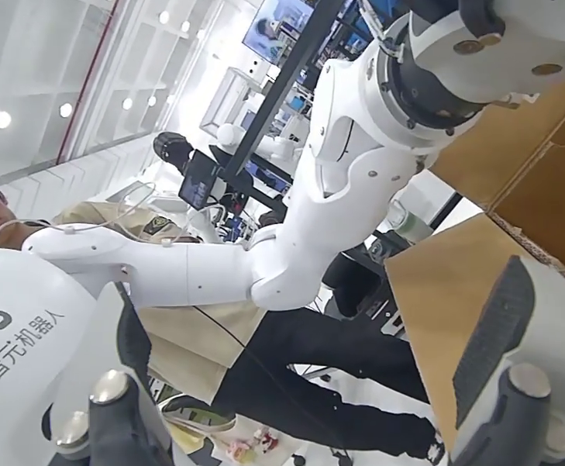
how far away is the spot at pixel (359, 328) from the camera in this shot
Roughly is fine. Its depth is about 43 inches.
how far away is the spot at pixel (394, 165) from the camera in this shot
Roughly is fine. Its depth is about 10 inches.
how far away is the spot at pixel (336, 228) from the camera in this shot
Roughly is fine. Its depth is about 14 inches.
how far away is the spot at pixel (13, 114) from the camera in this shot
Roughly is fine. Its depth is about 166 inches.
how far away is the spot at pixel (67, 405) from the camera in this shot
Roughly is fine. Its depth is about 3 inches.
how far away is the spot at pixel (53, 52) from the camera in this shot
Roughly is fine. Its depth is about 168 inches.
